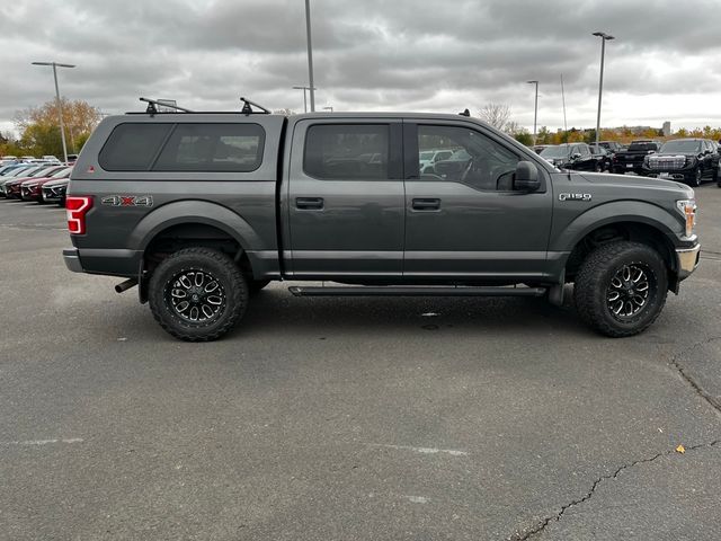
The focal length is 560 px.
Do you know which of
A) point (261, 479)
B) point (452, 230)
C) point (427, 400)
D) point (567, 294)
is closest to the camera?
point (261, 479)

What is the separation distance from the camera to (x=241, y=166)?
5.00 meters

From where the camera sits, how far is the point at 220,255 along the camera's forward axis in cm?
511

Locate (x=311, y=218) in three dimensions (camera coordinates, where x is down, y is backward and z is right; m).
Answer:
(-0.46, -4.95, -0.43)

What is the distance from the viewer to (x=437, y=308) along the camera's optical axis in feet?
20.2

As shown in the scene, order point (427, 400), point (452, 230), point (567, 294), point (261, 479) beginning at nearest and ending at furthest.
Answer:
point (261, 479) < point (427, 400) < point (452, 230) < point (567, 294)

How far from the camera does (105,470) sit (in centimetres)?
307

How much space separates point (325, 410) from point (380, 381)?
618mm

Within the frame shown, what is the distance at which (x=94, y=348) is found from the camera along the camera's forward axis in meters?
5.08

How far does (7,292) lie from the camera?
735cm

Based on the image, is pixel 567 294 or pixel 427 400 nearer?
pixel 427 400

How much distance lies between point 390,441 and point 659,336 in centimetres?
319

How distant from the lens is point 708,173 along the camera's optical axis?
22078mm

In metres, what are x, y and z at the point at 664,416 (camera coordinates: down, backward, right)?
(0.94, -3.64, 1.96)

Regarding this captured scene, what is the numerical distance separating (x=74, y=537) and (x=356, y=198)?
3242 millimetres

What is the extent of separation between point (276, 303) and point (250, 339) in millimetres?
1308

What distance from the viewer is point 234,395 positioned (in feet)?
13.2

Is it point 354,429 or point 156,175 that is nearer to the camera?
point 354,429

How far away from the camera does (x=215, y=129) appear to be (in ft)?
16.6

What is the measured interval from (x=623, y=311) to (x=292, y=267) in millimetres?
3038

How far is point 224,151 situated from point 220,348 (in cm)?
175

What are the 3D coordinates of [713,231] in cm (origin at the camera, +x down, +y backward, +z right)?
(-78, -1134, 709)

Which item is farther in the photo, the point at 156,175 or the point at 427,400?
the point at 156,175
